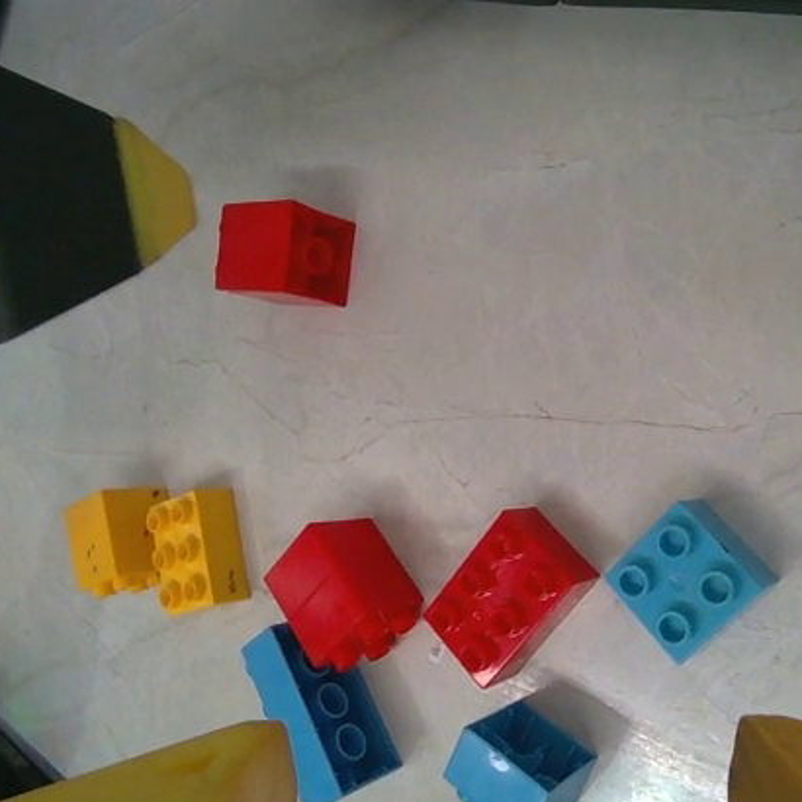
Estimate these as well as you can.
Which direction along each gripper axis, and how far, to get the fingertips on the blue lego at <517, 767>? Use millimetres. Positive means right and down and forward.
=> +4, +99, +91
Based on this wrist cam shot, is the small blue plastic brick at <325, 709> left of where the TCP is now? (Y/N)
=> Y
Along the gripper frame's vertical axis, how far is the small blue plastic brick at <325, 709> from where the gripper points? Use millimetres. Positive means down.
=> +125
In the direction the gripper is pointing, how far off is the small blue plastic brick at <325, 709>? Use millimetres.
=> 140
